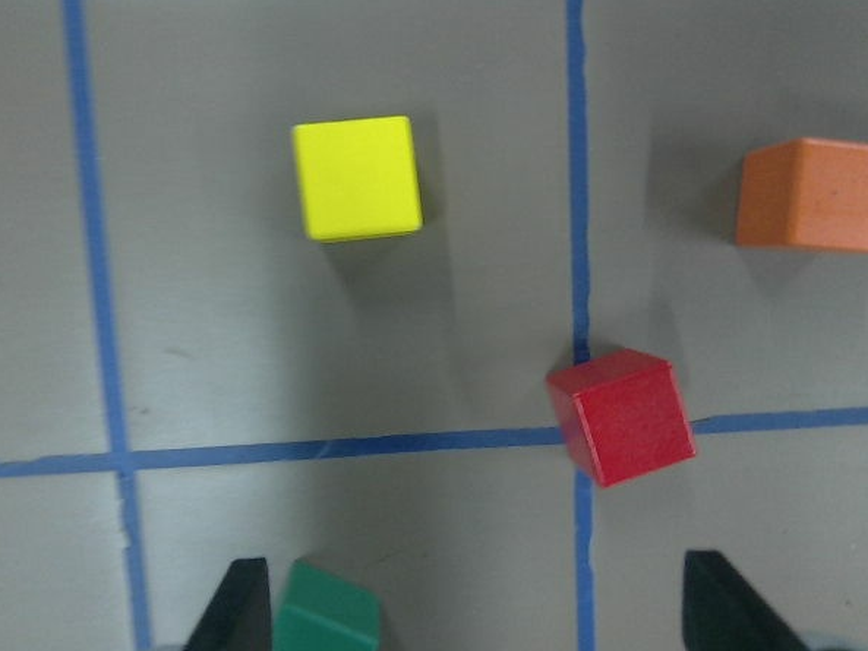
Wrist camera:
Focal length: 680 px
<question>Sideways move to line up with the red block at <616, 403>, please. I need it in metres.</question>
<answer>0.078 right</answer>
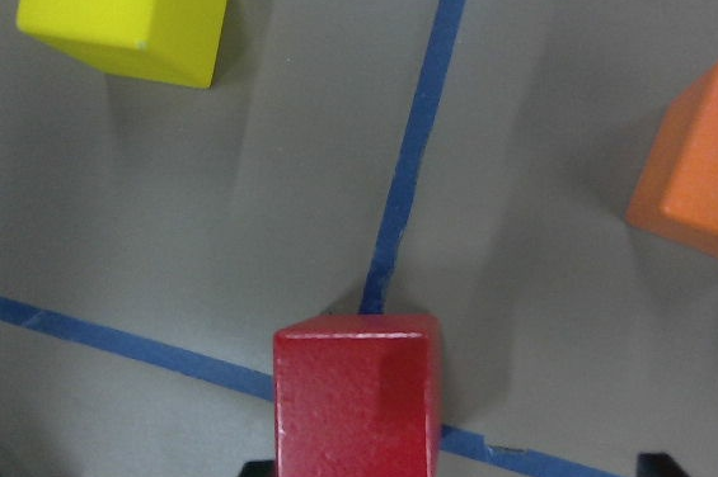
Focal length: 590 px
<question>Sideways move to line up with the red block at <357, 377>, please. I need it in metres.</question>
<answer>0.028 left</answer>
